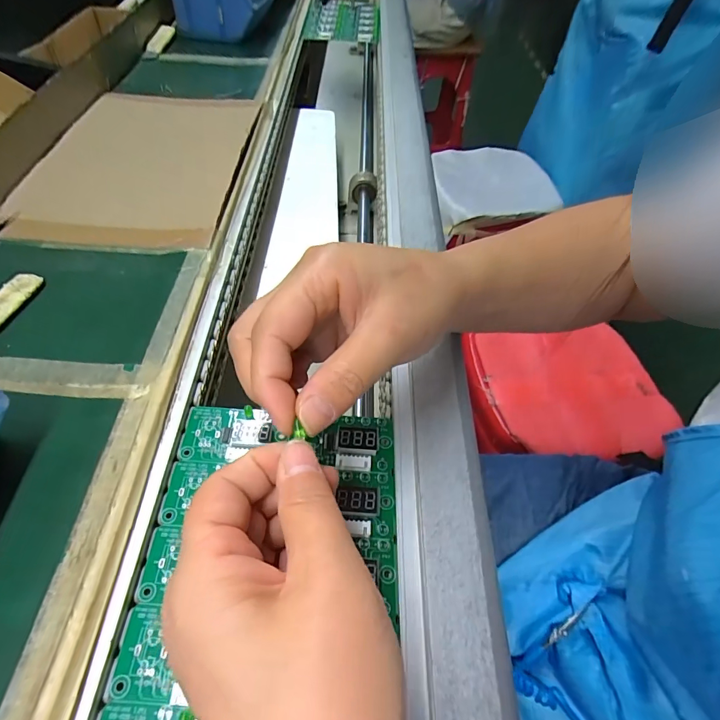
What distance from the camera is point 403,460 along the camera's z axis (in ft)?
0.780

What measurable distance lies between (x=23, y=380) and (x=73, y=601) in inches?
5.70

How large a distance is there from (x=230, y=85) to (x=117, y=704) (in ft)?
2.253

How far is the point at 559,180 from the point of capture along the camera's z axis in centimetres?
103.2

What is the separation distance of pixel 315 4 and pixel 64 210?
614 millimetres

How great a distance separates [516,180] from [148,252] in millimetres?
954

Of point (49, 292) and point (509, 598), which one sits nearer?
point (49, 292)

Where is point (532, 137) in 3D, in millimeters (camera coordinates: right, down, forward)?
(395, -508, 1016)

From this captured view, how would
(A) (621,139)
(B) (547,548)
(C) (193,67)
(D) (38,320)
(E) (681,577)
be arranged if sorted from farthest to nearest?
(A) (621,139), (C) (193,67), (B) (547,548), (D) (38,320), (E) (681,577)

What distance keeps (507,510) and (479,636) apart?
0.222m

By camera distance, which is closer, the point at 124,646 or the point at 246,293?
the point at 124,646

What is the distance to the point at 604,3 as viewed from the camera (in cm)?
77.9

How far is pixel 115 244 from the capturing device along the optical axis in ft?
1.070

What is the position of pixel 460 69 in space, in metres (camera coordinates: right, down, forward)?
(0.360, -1.053, 1.606)

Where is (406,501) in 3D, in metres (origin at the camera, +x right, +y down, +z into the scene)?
(0.025, 0.077, 0.220)

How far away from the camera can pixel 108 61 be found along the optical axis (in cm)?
59.9

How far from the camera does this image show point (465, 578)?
0.633 feet

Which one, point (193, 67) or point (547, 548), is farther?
point (193, 67)

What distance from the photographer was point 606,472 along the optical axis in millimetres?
420

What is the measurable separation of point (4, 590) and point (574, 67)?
1118 millimetres

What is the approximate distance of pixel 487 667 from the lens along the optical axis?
17.2cm

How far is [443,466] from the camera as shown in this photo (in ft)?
0.752

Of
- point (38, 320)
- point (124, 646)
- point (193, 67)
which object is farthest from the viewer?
point (193, 67)
